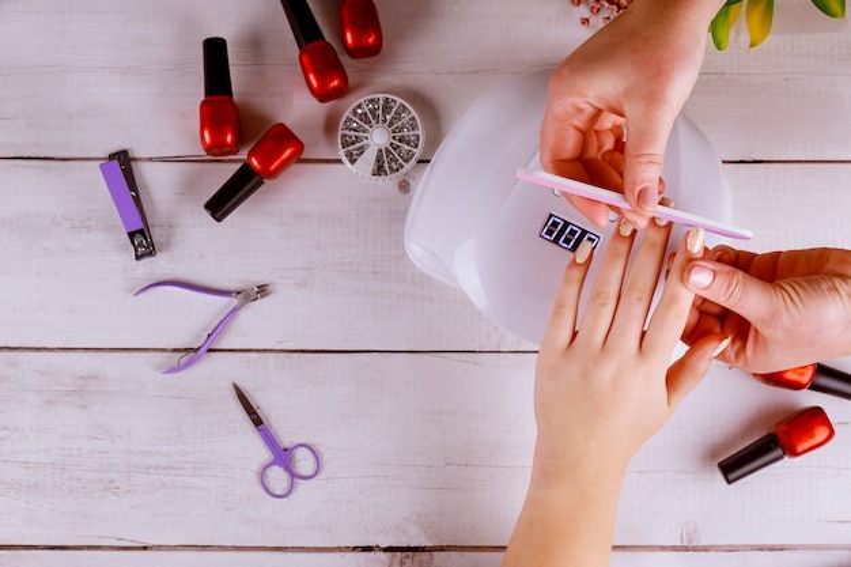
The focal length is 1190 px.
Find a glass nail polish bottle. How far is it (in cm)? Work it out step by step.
Location: (218, 102)
Endpoints: (214, 38), (222, 155)
Size in pixels = √((222 - 214)² + (155 - 38)²) = 117 px
Actual size ≈ 8.9 cm
Depth = focal length · actual size / size in pixels = 1190 · 8.9 / 117 = 90.5 cm
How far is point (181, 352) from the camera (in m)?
0.929
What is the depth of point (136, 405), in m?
0.931
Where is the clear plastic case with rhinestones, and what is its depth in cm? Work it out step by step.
Location: (381, 136)
Endpoints: (337, 142), (422, 131)
Size in pixels = √((422 - 337)² + (142 - 131)²) = 86 px
Actual size ≈ 6.6 cm
Depth = focal length · actual size / size in pixels = 1190 · 6.6 / 86 = 91.3 cm
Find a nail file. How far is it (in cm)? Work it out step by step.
Location: (626, 205)
Endpoints: (517, 170), (751, 235)
Size in pixels = √((751 - 517)² + (235 - 170)²) = 243 px
Actual size ≈ 15.2 cm
Depth = focal length · actual size / size in pixels = 1190 · 15.2 / 243 = 74.4 cm
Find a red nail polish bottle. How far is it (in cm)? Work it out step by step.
Location: (780, 443)
Endpoints: (722, 473), (828, 419)
Size in pixels = √((828 - 722)² + (473 - 419)²) = 119 px
Actual size ≈ 9.1 cm
Depth = focal length · actual size / size in pixels = 1190 · 9.1 / 119 = 91.0 cm
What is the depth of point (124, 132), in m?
0.936
